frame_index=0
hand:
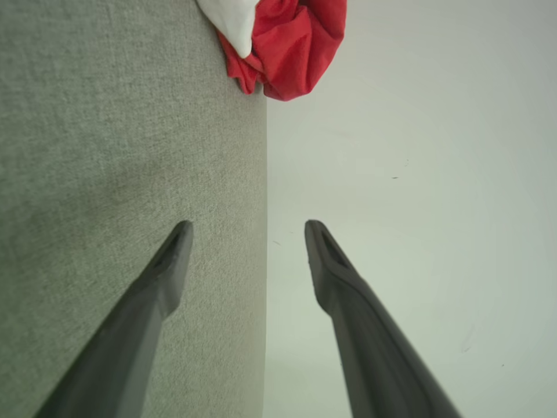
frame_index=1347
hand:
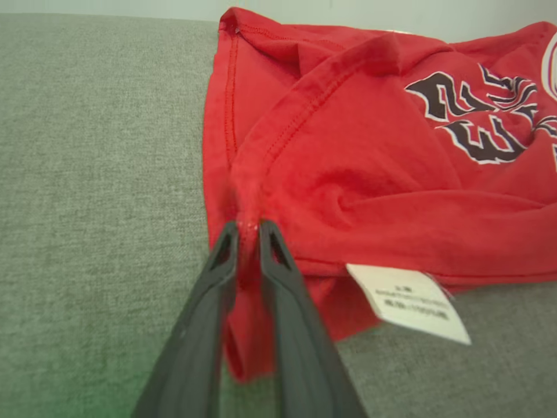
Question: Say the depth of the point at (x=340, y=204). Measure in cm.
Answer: 12.5 cm.

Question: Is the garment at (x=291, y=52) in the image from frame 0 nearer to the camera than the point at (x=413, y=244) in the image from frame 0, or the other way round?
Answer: The garment at (x=291, y=52) in the image from frame 0.

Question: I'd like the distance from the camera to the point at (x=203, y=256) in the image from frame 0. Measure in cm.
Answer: 18.1 cm.

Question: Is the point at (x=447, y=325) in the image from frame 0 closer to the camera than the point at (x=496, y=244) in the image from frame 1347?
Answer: No.

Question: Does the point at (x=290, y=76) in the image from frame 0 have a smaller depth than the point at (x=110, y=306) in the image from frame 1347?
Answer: No.

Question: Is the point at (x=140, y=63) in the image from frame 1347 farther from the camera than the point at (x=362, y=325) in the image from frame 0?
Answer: Yes.

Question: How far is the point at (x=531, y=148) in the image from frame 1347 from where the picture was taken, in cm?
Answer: 17.7 cm.

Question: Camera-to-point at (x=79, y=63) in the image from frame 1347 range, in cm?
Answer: 15.9 cm.

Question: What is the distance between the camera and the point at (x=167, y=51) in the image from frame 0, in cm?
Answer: 12.0 cm.

